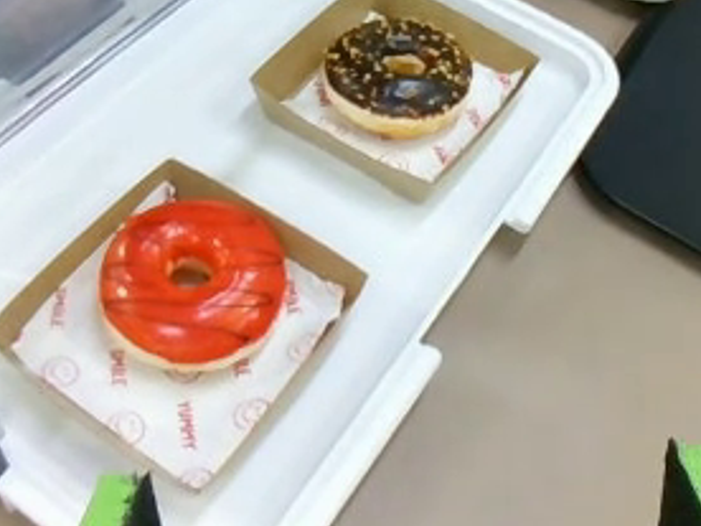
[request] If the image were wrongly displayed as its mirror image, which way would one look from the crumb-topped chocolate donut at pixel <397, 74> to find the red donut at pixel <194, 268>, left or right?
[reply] Right.
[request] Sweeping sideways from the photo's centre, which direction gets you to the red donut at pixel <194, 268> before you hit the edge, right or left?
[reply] Left.
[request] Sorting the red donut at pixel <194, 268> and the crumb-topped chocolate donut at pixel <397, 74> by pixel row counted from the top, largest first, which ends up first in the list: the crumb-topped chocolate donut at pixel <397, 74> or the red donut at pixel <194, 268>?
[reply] The red donut.
